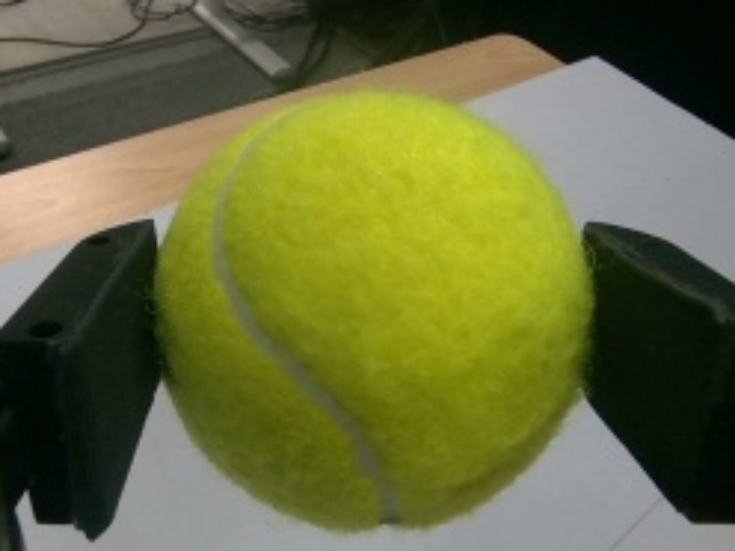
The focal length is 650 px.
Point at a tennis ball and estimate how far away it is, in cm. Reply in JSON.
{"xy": [374, 285], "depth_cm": 8.3}
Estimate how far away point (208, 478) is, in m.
0.283
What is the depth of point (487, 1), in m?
1.458
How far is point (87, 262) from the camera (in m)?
0.095
